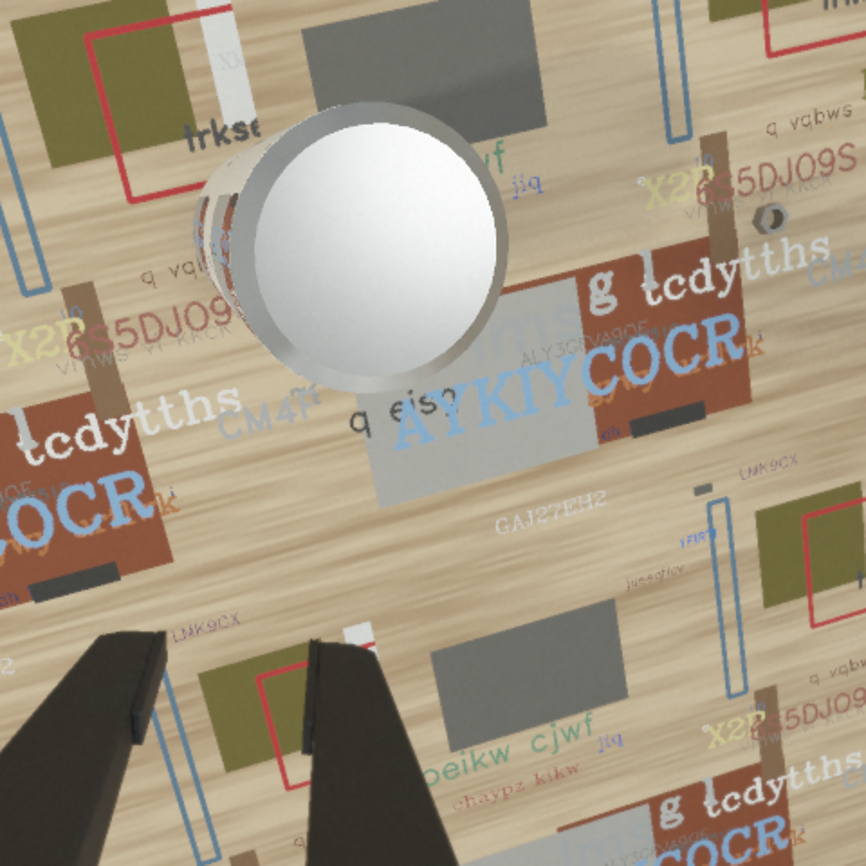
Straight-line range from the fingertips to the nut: 11.4 inches.
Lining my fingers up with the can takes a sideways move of 0.6 inches to the right.
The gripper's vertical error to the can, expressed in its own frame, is 1.3 inches up.
